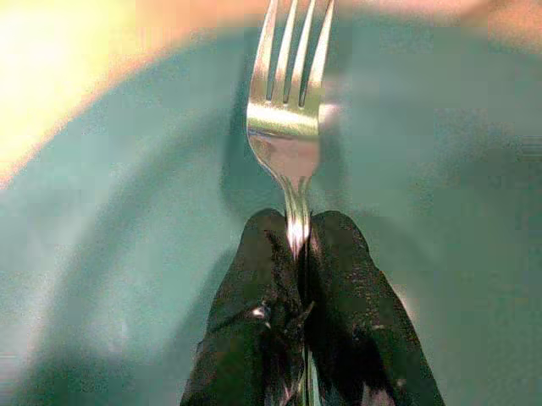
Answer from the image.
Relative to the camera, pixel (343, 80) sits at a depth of 0.11 metres.
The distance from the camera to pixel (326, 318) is 0.07 metres.
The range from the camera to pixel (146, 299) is 0.10 metres.
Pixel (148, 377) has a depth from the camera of 0.09 metres.
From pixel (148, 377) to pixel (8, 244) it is 0.05 metres.
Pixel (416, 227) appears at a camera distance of 0.11 metres.
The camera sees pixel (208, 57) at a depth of 0.11 metres.
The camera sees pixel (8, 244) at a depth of 0.09 metres.
